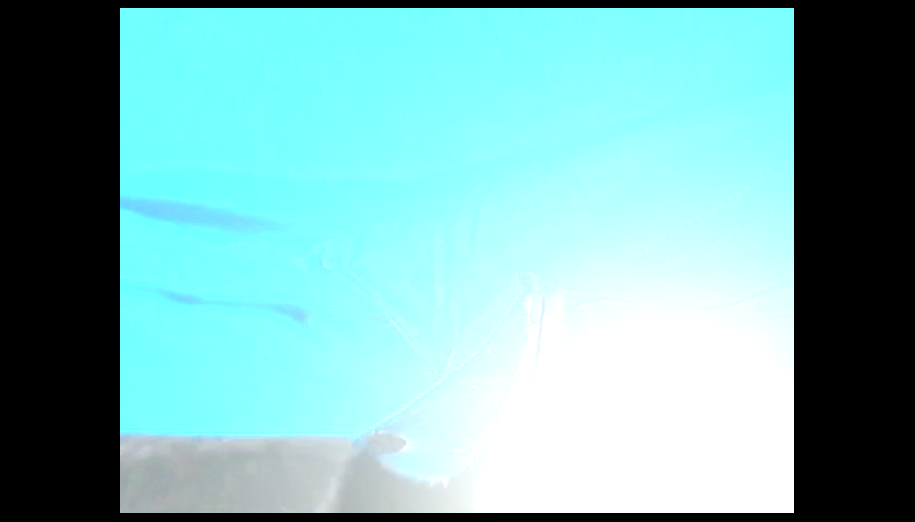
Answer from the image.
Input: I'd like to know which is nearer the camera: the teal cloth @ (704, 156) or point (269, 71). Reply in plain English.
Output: The nearer to the camera, of the teal cloth @ (704, 156) and point (269, 71), is the teal cloth @ (704, 156).
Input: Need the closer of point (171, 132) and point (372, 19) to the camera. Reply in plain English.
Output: Of point (171, 132) and point (372, 19), the camera is closer to point (372, 19).
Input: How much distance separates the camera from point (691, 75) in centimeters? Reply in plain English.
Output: The camera is separated from point (691, 75) by 16.8 cm.
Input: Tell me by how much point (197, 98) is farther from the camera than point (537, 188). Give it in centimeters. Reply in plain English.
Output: The difference in camera distance, point (197, 98) minus point (537, 188), is 3.4 cm.
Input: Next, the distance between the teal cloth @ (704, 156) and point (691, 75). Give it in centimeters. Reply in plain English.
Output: The direct distance between the teal cloth @ (704, 156) and point (691, 75) works out to 2.1 cm.
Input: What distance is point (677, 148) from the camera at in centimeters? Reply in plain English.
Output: The z-distance from the camera to point (677, 148) is 16.7 cm.
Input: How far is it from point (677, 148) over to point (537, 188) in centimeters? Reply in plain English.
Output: The straight-line distance between point (677, 148) and point (537, 188) is 3.8 cm.
